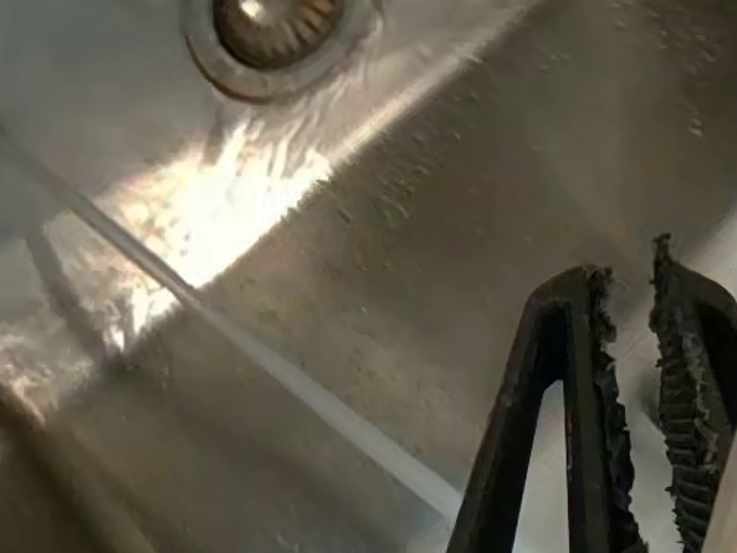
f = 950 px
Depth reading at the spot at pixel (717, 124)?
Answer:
Estimated at 52.1 cm.
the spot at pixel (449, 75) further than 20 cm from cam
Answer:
Yes.
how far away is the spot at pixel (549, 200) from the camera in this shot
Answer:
Depth: 52.2 cm.
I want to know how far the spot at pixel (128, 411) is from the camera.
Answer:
About 51.8 cm.
